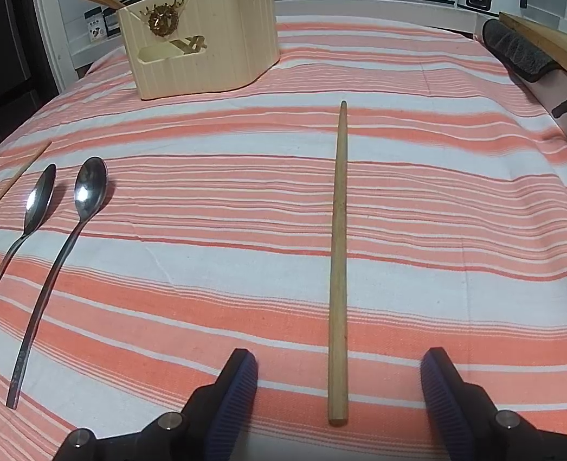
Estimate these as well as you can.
- Find the depth of the spot at [372, 190].
- 0.181m, roughly.
- I want to know how far the spot at [458, 191] is from the spot at [122, 386].
- It comes to 0.199m.
- I'd like to know which is nearer the camera: the spot at [122, 386] or the spot at [163, 276].
- I'd say the spot at [122, 386].
- Give me the range from the camera to the spot at [458, 191].
- Roughly 0.172m.
- what depth is the spot at [162, 154] at
- It's about 0.250m away.
- depth of the spot at [64, 228]
- 0.208m, roughly.
- How far is the spot at [162, 154] located from the spot at [64, 228]?
- 0.095m or so.
- For the log: distance between the spot at [372, 190] and the spot at [520, 248]?
- Around 0.087m, point to point.
